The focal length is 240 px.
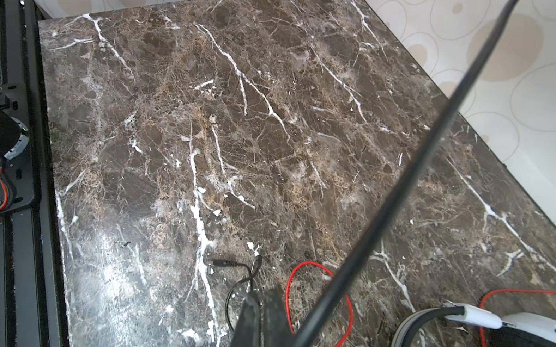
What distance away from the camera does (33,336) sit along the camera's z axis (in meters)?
0.238

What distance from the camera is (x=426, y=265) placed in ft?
1.180

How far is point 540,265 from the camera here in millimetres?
396

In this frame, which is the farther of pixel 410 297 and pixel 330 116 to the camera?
pixel 330 116

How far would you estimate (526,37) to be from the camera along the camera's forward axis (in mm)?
419

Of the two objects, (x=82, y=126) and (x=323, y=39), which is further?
(x=323, y=39)

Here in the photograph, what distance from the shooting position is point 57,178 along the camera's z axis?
11.96 inches

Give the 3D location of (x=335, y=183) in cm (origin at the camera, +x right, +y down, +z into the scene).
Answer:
(9.0, 1.5, 38.3)

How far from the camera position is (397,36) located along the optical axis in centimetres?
60.1

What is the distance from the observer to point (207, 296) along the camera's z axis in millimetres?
287

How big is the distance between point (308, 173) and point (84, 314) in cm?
33.0

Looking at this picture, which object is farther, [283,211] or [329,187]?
[329,187]

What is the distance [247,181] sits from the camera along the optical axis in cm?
35.6

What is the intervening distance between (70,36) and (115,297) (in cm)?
43.2

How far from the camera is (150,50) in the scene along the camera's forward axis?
0.419 meters

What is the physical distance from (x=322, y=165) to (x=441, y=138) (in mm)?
248

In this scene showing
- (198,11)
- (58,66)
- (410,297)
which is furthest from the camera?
(198,11)

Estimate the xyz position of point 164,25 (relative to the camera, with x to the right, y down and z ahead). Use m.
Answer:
(-0.225, -0.275, 0.449)

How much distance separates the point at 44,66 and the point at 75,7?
7.38 inches

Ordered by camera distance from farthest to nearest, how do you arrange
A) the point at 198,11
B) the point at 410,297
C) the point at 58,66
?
the point at 198,11 → the point at 58,66 → the point at 410,297

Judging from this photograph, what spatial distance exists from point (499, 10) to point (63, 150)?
74.2 centimetres

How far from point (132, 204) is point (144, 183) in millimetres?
30

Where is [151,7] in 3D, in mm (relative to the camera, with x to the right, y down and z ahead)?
(-261, -320, 463)
